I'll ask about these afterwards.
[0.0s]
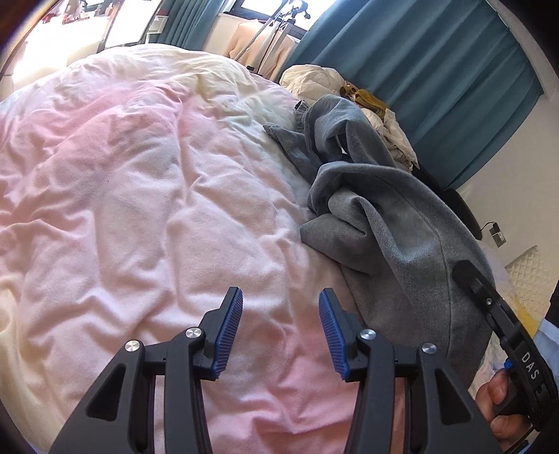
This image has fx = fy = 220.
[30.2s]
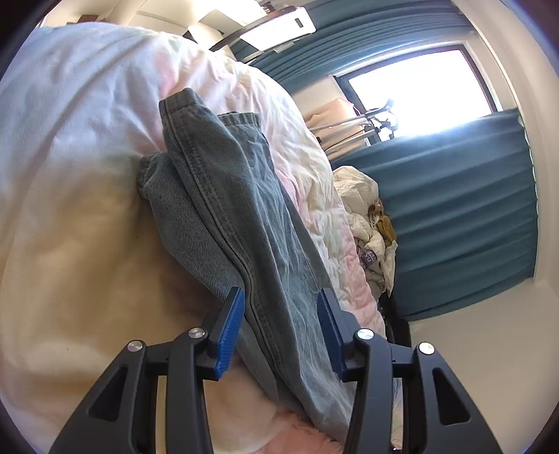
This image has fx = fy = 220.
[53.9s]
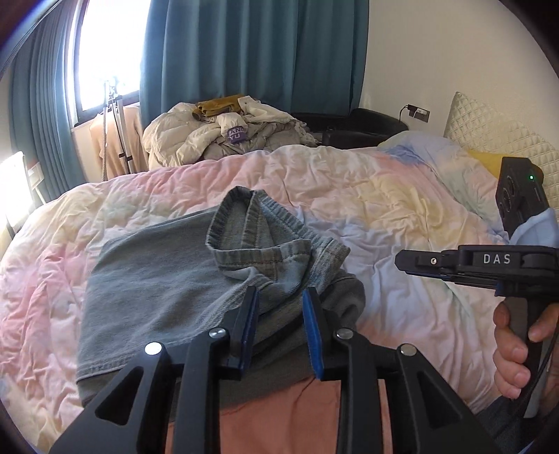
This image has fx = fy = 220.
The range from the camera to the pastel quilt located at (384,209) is 478 mm.
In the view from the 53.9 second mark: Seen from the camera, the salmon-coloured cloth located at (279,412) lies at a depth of 162 mm.
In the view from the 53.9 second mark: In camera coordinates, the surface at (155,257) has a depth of 231 mm.
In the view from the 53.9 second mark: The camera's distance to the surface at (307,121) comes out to 1480 mm.
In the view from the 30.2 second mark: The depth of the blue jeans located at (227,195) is 146 mm.
